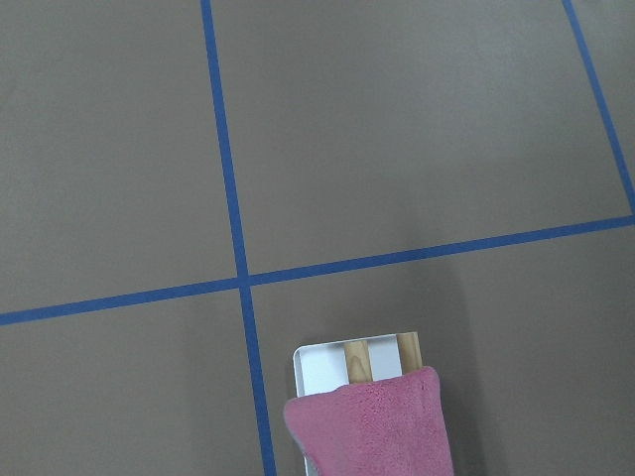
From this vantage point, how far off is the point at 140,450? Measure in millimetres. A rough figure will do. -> Maybe 386 mm.
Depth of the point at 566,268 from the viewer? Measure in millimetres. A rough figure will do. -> I'd say 449 mm.
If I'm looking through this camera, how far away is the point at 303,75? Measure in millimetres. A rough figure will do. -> The point at 303,75 sits about 474 mm away.
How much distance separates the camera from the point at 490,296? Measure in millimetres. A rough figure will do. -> Somewhere near 437 mm.
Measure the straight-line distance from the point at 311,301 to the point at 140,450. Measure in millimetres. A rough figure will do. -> Roughly 190 mm in a straight line.
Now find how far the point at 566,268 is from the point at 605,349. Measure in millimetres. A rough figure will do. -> roughly 83 mm
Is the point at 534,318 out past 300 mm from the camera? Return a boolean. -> True
